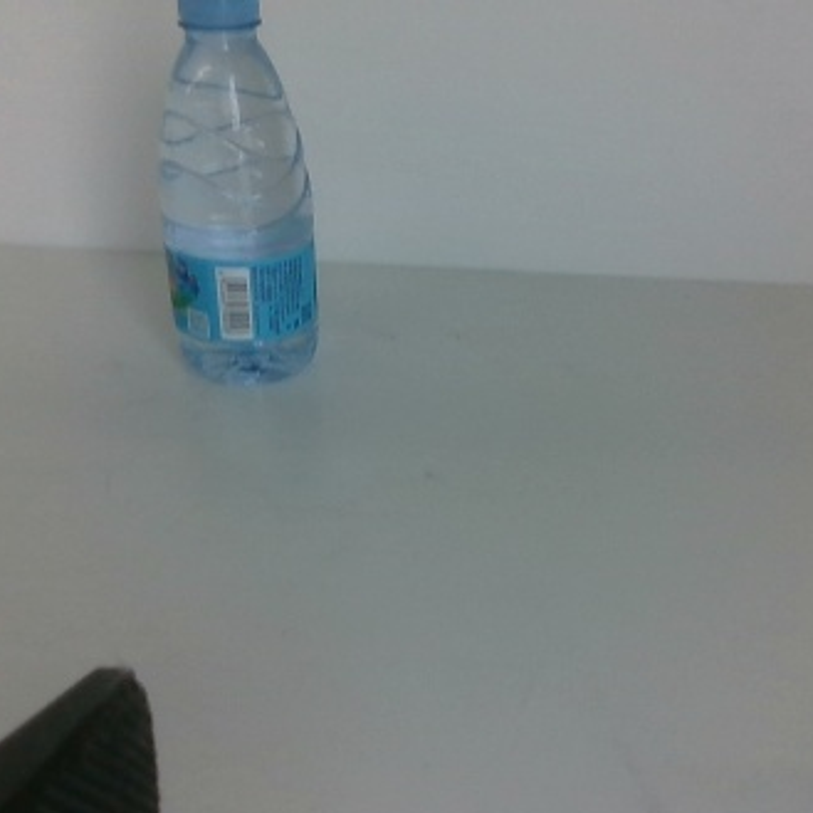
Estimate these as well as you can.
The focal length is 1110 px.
**Question:** How much lateral travel brings the tool tip in line with the bottle @ 233,174? In centimeters, please.
**Answer:** 9.5 left

**Question:** What's the forward offset of the bottle @ 233,174 from the fingertips along the tool axis? In centimeters, please. Digits only.
**Answer:** 38.5

**Question:** How far up or down in the gripper frame must the TCP shift to be aligned with the bottle @ 233,174? In centimeters, please.
**Answer:** 1.8 up

